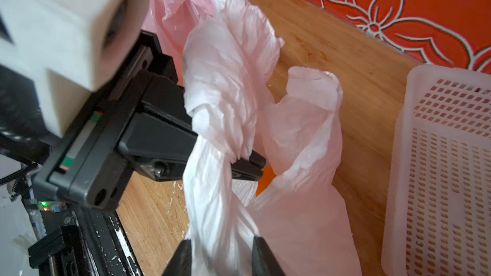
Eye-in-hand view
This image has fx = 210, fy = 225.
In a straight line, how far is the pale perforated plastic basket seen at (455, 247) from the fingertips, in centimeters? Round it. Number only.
43

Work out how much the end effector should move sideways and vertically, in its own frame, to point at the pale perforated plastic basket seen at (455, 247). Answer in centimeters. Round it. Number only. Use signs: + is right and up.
(35, -20)

